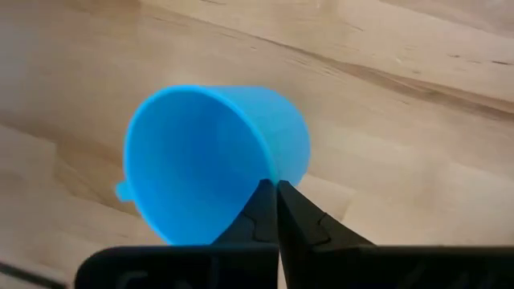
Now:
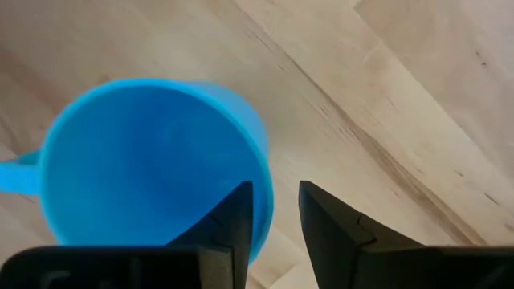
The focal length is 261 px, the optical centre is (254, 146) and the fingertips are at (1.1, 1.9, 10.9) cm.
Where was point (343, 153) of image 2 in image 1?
[339, 90]
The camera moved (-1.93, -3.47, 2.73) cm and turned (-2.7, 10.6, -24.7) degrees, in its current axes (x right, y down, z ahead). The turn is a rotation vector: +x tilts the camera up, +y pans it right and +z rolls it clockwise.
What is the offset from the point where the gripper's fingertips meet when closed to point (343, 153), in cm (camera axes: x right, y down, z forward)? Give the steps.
In image 1: (339, 90)
Lens distortion: small
Without the rotation = (339, 90) rotated by (2.7, -10.6, 24.7) degrees = (307, 110)
Disparity in y = 110 - 153 = -43 px
Pixels from centre = 110 - 146 = -36 px
Depth = (focal length * move down - pixels from centre * move ahead) / disparity = (261 * (-3.47) - (-36) * 2.73) / (-43) = (-905.67 - (-98.28)) / (-43) = -807.39 / (-43) = 18.8 cm
Right of the camera = (x - centre x) * depth / focal length = (343 - 254) * 18.8 / 261 = 6.4 cm
Down from the camera = (y - centre y) * depth / focal length = (153 - 146) * 18.8 / 261 = 0.5 cm
From the fingertips = (right, down, depth) - fingertips = (6.4, 0.5, 18.8) - (1.1, 1.9, 10.9) = (5.3, -1.4, 7.9) cm
Is that point where the fingertips would close? no
